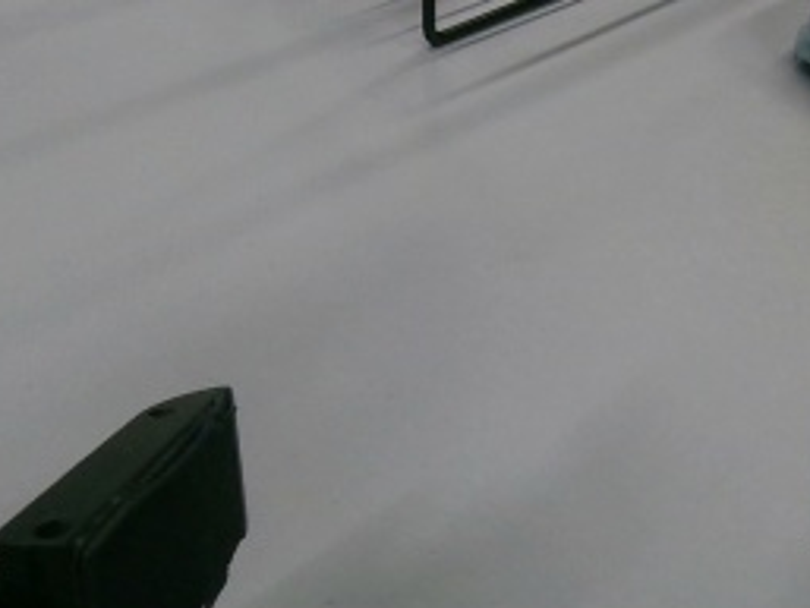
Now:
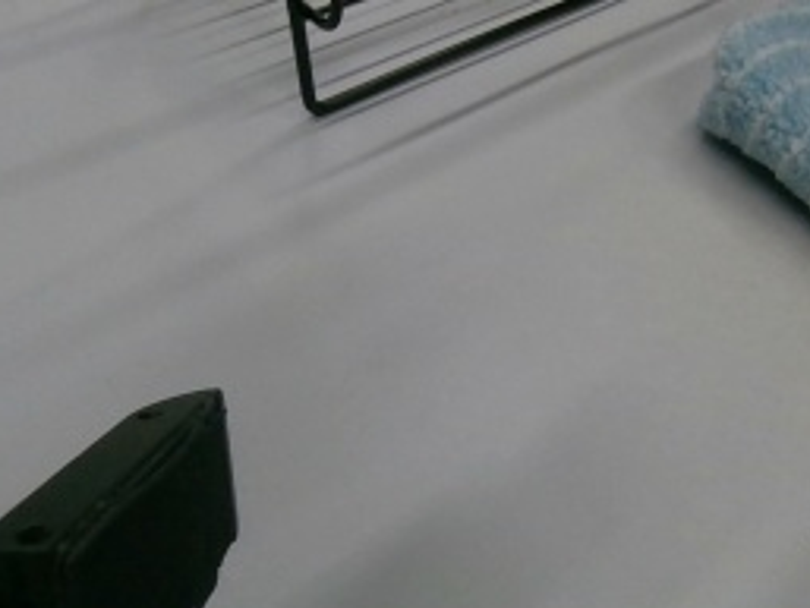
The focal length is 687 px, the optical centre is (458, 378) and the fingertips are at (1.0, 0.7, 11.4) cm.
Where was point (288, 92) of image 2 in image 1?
[410, 24]
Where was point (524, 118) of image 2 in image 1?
[630, 48]
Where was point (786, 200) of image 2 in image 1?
out of view
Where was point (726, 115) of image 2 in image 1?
out of view
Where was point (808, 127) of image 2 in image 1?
out of view
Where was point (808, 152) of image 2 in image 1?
out of view
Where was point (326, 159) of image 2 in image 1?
[442, 85]
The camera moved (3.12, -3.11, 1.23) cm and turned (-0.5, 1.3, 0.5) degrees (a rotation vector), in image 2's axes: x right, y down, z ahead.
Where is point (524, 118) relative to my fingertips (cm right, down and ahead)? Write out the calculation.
In image 1: (630, 48)
Lens distortion: small
Corrected for the turn = (630, 48) rotated by (0.5, -1.3, -0.5) degrees = (611, 41)
Parallax in x = 611 - 524 = 87 px
Pixels from centre = 611 - 458 = 153 px
Depth = (focal length * move right - pixels from centre * move ahead) / parallax = (687 * 3.12 - 153 * 1.23) / 87 = (2143.44 - 188.19) / 87 = 1955.25 / 87 = 22.5 cm
Right of the camera = (x - centre x) * depth / focal length = (524 - 458) * 22.5 / 687 = 2.2 cm
Down from the camera = (y - centre y) * depth / focal length = (118 - 378) * 22.5 / 687 = -8.5 cm
Offset = (right, down, depth) - fingertips = (2.2, -8.5, 22.5) - (1.0, 0.7, 11.4) = (1.2, -9.2, 11.1) cm
Would the fingertips close on that exact spot? no
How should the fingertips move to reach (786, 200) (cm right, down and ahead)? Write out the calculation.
In image 1: out of view, so can't triangulate
Estimated depth ≈ 21.1 cm
Right of the camera = (x - centre x) * depth / focal length = (786 - 458) * 21.1 / 687 = 10.1 cm
Down from the camera = (y - centre y) * depth / focal length = (200 - 378) * 21.1 / 687 = -5.5 cm
Offset = (right, down, depth) - fingertips = (10.1, -5.5, 21.1) - (1.0, 0.7, 11.4) = (9.1, -6.2, 9.7) cm
Would the fingertips close on that exact spot? no
